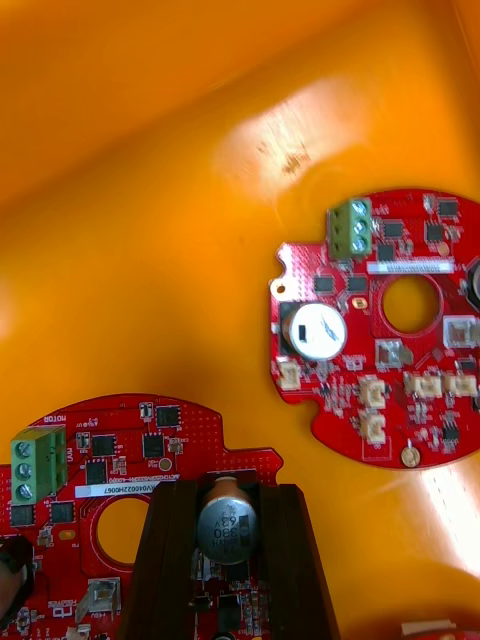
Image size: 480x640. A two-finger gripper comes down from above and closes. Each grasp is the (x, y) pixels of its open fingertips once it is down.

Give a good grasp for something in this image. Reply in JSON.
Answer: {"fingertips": [[247, 330], [368, 327]]}

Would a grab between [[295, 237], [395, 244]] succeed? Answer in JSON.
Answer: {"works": true}

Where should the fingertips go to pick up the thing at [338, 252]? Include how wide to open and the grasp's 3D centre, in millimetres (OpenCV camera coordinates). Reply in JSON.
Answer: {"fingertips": [[297, 233], [395, 233]], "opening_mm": 31, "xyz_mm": [36, -24, 121]}

